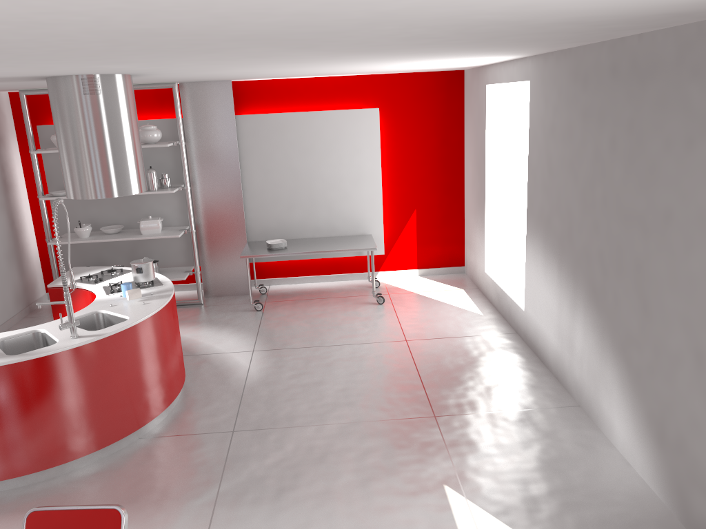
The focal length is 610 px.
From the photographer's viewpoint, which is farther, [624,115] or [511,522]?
[624,115]

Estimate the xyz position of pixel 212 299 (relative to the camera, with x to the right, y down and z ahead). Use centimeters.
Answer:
(-174, 44, 759)

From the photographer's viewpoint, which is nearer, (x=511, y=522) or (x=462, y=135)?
(x=511, y=522)

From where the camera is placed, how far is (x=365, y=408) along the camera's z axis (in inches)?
187

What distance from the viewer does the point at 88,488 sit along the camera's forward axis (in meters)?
3.92

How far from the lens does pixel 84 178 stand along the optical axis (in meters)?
4.84

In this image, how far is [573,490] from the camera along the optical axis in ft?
12.0

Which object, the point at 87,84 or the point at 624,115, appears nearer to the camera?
the point at 624,115

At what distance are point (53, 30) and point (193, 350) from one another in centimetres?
432

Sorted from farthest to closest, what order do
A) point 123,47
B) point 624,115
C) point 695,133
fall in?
point 624,115, point 695,133, point 123,47

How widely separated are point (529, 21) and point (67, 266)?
665 cm

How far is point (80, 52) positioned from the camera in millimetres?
2886

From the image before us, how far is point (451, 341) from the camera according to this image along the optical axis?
5.95 m

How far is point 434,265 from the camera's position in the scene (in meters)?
8.14

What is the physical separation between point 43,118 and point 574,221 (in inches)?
246

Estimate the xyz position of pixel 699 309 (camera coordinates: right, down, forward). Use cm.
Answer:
(173, 23, 306)

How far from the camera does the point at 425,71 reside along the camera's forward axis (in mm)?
7493

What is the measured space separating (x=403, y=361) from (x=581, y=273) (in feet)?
6.01

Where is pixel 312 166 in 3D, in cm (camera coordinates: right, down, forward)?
(-49, -119, 741)

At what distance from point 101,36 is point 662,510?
3692 mm

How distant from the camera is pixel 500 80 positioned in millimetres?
6097

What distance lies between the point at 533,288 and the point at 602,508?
2.34m

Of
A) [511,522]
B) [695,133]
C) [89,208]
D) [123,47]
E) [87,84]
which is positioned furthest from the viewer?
[89,208]
